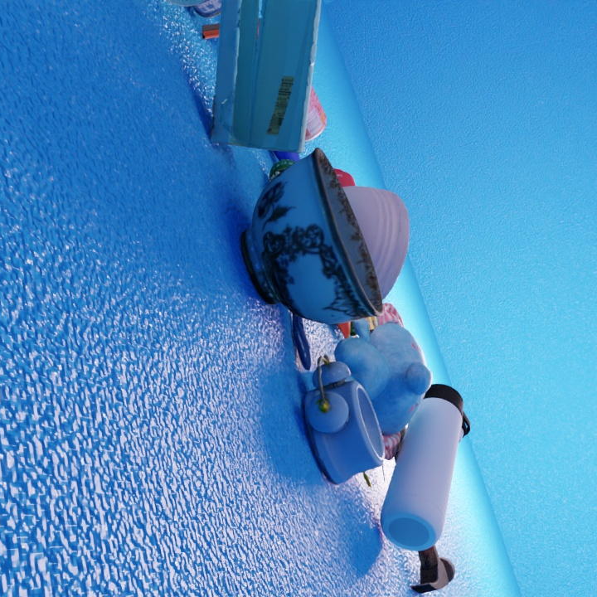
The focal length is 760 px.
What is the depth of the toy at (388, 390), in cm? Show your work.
Opposite edges: (338, 342), (395, 454)
Real size across the line of sight ≈ 14.1 cm
Size in pixels = √((395 − 338)² + (454 − 342)²) = 126 px
Depth = focal length × real size ÷ size in pixels = 760 × 14.1 ÷ 126 = 85.0 cm
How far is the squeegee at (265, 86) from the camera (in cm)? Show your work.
Opposite edges: (272, 0), (256, 148)
Real size across the line of sight ≈ 18.3 cm
Size in pixels = √((272 − 256)² + (148 − 0)²) = 149 px
Depth = focal length × real size ÷ size in pixels = 760 × 18.3 ÷ 149 = 93.3 cm
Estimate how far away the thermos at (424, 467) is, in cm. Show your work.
Opposite edges: (447, 386), (404, 549)
Real size across the line of sight ≈ 20.0 cm
Size in pixels = √((447 − 404)² + (549 − 386)²) = 169 px
Depth = focal length × real size ÷ size in pixels = 760 × 20.0 ÷ 169 = 89.9 cm
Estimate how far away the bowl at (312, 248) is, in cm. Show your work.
Opposite edges: (296, 162), (358, 319)
Real size across the line of sight ≈ 15.2 cm
Size in pixels = √((358 − 296)² + (319 − 162)²) = 169 px
Depth = focal length × real size ÷ size in pixels = 760 × 15.2 ÷ 169 = 68.4 cm
